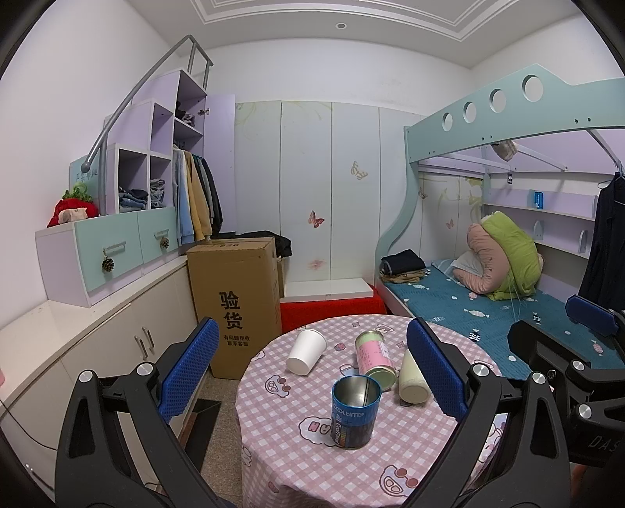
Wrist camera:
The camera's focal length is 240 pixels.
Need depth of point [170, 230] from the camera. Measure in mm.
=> 1124 mm
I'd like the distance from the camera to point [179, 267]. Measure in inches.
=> 42.1 in
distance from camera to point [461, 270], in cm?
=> 157.8 cm
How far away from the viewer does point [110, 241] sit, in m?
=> 0.653 m
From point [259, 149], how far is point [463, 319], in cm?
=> 179.0 cm
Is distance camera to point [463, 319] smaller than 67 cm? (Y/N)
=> N
